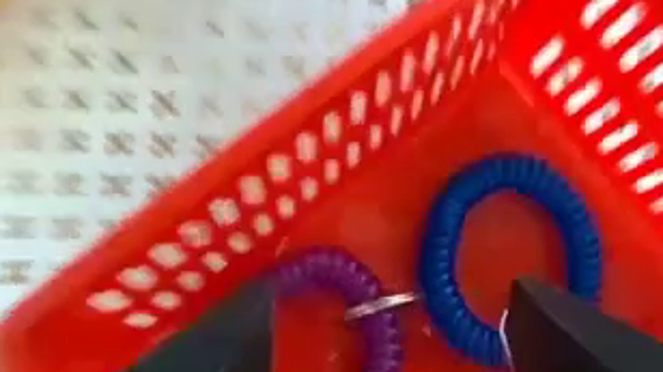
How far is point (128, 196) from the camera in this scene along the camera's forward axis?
310 millimetres

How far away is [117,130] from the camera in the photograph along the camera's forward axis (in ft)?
1.044

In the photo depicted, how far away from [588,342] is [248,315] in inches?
1.66

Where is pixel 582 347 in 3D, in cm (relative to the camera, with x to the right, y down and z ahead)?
(2.9, 1.9, 8.0)

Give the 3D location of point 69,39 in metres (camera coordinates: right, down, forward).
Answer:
(-0.120, -0.067, 0.326)

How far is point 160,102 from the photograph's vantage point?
1.063ft

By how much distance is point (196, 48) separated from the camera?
1.090 ft

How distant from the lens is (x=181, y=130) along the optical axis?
0.321m

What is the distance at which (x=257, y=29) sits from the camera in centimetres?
33.7

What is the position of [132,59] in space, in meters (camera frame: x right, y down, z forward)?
(-0.092, -0.058, 0.327)

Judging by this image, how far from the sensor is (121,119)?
1.049 ft

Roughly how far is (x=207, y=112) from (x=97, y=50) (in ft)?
0.192

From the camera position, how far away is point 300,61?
0.335m

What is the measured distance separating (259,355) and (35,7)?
0.289 m

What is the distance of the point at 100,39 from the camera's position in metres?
0.328
